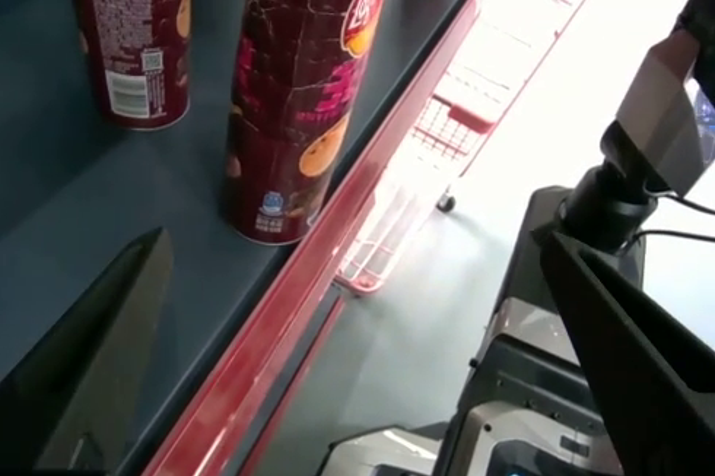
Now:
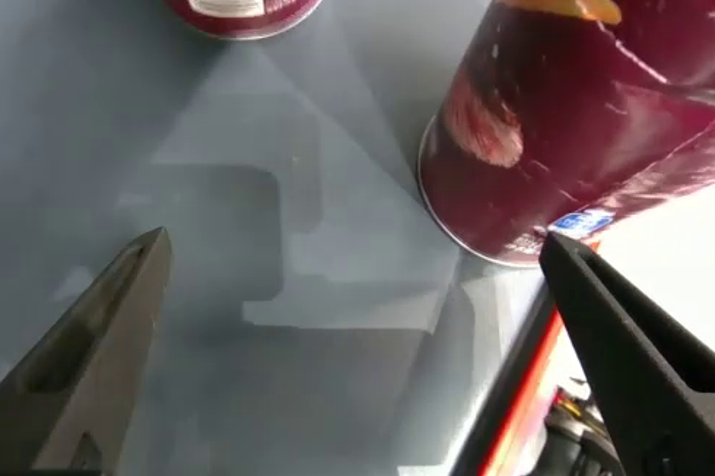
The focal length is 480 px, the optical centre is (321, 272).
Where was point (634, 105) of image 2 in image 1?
[259, 140]
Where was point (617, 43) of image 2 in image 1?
[246, 121]
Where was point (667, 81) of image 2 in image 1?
[263, 130]
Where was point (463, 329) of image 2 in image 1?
[233, 269]
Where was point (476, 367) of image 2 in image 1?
[239, 286]
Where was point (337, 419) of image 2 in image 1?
[161, 304]
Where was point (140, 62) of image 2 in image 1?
[76, 138]
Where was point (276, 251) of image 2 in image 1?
[139, 228]
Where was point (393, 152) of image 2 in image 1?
[207, 191]
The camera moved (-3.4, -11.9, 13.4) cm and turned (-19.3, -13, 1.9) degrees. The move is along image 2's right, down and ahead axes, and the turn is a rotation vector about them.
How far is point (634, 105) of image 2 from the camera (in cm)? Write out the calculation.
Match in image 1: (259, 140)
Lens distortion: small
With the camera's turn undone = (259, 140) rotated by (19.3, 13, -1.9) degrees = (360, -59)
Disparity in x = 360 - 634 = -274 px
Pixels from centre = 360 - 321 = 39 px
Depth = (focal length · move right - pixels from centre · move ahead) / disparity = (480 · (-3.4) - 39 · 13.4) / (-274) = (-1632 - 522.6) / (-274) = -2154.6 / (-274) = 7.9 cm
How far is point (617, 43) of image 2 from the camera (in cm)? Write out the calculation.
Match in image 1: (246, 121)
Lens distortion: small
With the camera's turn undone = (246, 121) rotated by (19.3, 13, -1.9) degrees = (344, -82)
Disparity in x = 344 - 617 = -273 px
Pixels from centre = 344 - 321 = 23 px
Depth = (focal length · move right - pixels from centre · move ahead) / disparity = (480 · (-3.4) - 23 · 13.4) / (-273) = (-1632 - 308.2) / (-273) = -1940.2 / (-273) = 7.1 cm
